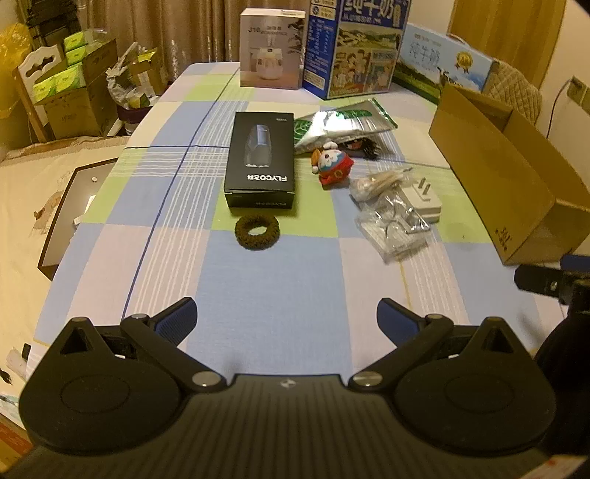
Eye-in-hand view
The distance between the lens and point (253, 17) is 16.5 inches.
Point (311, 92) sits 22.0 inches from the camera.
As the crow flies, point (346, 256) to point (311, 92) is 16.8 inches.
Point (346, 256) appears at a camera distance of 11.8 inches.
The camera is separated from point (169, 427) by 1.6 inches.
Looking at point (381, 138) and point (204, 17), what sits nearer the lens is point (381, 138).
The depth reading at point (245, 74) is 20.7 inches.
